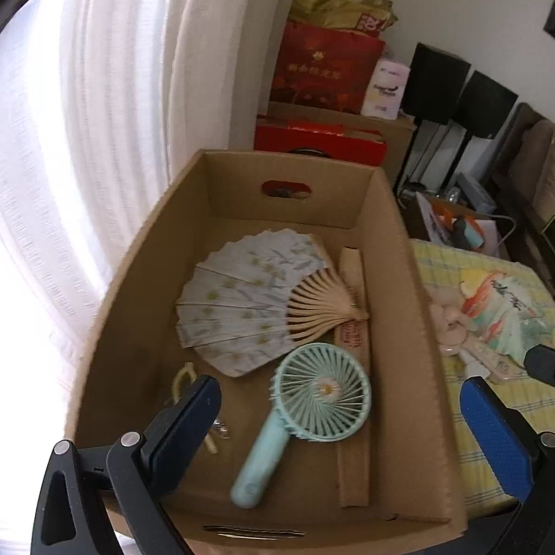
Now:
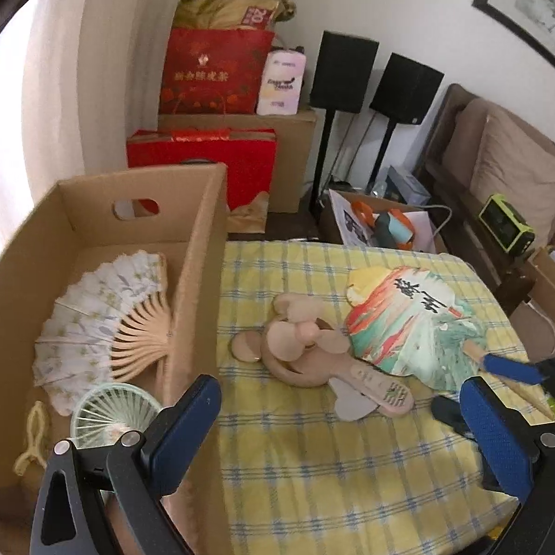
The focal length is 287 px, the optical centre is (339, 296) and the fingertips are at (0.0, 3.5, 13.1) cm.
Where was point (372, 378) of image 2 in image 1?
[488, 352]
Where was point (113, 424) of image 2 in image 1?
[319, 379]
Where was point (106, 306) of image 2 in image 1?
[269, 275]
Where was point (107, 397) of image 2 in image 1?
[311, 355]
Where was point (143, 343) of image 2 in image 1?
[321, 311]
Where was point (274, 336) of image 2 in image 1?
[434, 315]
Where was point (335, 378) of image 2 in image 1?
[464, 350]
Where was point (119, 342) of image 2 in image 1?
[294, 309]
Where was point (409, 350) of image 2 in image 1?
[505, 336]
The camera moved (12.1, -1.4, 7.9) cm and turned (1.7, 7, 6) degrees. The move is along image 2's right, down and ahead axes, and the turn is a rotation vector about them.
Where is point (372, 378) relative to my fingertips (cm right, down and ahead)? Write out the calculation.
Same point in image 1: (488, 352)
Lens distortion: too large to triangulate
Depth ≈ 25.6 cm
Right of the camera ≈ 3.0 cm
Down from the camera ≈ 7.6 cm
From the fingertips = (right, down, depth) - fingertips = (3.0, 7.6, 25.6) - (0.0, 3.5, 13.1) = (3.0, 4.1, 12.5) cm
Between the fingers? no
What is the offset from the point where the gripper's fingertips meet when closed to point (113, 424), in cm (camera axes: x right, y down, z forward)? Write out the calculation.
Same point in image 1: (319, 379)
Lens distortion: too large to triangulate
Depth ≈ 13.7 cm
Right of the camera ≈ -15.6 cm
Down from the camera ≈ 8.9 cm
From the fingertips = (right, down, depth) - fingertips = (-15.6, 8.9, 13.7) - (0.0, 3.5, 13.1) = (-15.6, 5.4, 0.6) cm
Between the fingers? no
